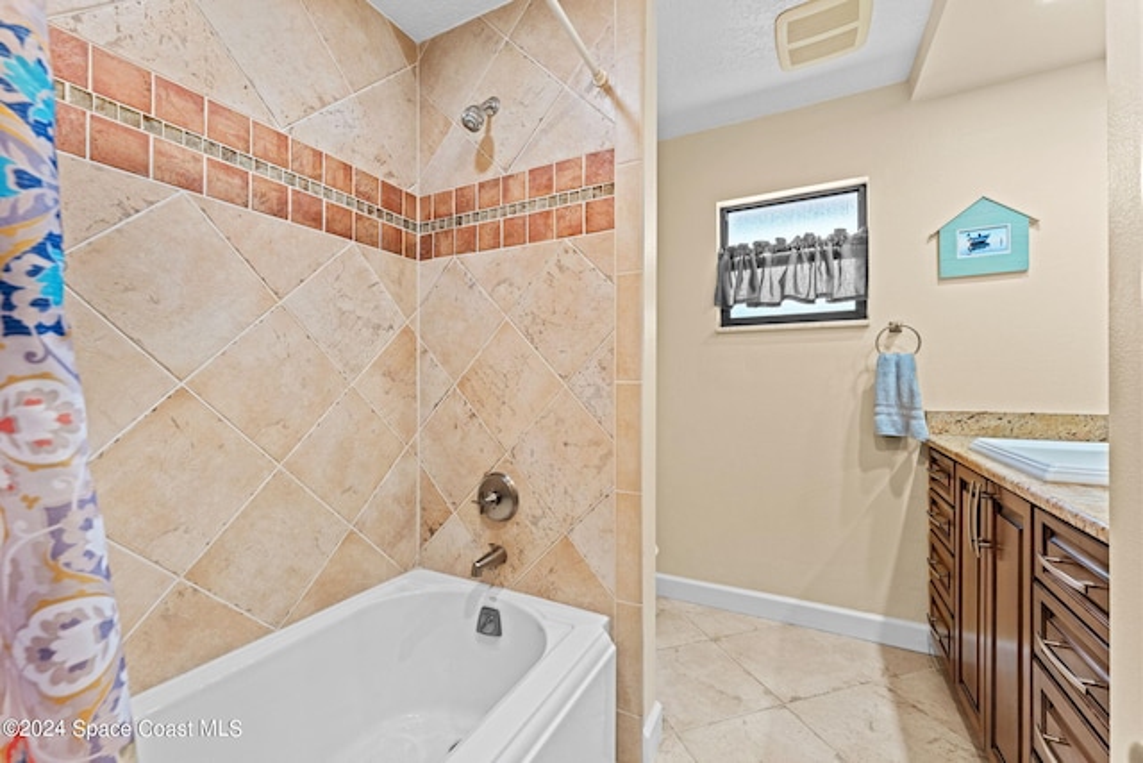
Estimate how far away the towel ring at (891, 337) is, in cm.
216.4
